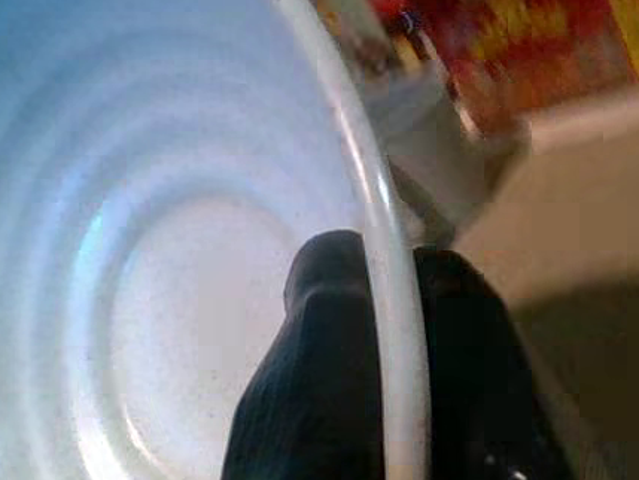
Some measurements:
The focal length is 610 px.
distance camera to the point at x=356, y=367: 6.2 centimetres
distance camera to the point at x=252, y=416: 6.3 centimetres
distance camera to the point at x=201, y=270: 13.5 centimetres
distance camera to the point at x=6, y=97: 14.1 centimetres
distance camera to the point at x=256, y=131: 11.8 centimetres
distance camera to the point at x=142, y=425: 14.5 centimetres
